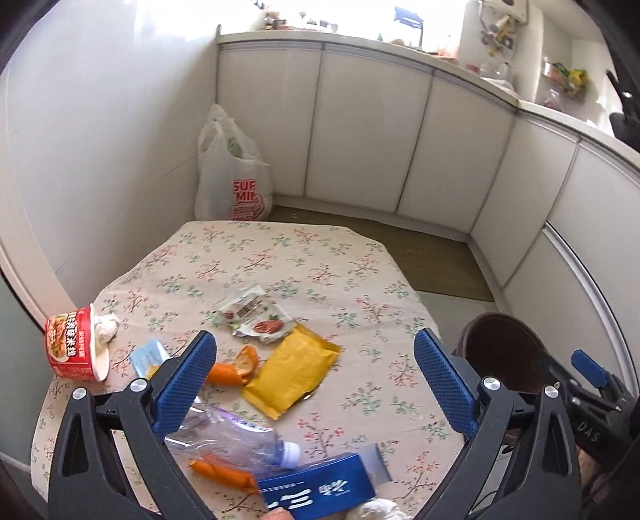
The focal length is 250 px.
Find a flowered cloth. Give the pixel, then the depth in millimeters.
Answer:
[280, 256], 460 millimeters

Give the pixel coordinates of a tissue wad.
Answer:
(106,326)

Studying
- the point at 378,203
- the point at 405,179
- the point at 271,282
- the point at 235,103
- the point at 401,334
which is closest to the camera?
the point at 401,334

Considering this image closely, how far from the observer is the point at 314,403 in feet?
0.87

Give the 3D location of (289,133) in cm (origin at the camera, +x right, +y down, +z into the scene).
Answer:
(-10.2, -49.9, 84.1)

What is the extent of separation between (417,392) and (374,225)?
34.70 inches

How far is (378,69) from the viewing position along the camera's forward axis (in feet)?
2.10

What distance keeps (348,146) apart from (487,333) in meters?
0.78

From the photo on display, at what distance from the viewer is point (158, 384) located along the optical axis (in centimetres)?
6.5

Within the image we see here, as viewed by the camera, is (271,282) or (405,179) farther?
(405,179)

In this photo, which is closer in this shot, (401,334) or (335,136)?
(401,334)

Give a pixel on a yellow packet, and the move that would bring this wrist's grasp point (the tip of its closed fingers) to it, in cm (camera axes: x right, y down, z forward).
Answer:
(292,372), offset (-2.9, 9.6, 15.1)

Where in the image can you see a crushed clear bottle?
(236, 436)

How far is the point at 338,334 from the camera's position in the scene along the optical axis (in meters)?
0.35

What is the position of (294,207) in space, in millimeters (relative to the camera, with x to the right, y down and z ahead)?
(-97, -257, 1074)

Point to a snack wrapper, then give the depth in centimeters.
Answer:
(256, 314), 34.6 centimeters

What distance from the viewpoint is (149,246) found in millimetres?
620

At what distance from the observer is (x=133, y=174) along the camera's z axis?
48.3cm

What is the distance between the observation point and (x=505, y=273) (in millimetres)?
725

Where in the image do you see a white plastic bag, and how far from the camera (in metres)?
[228, 176], 0.763 metres

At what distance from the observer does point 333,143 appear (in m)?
0.85

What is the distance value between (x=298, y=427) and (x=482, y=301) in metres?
0.88

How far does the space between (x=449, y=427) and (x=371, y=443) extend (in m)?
0.12
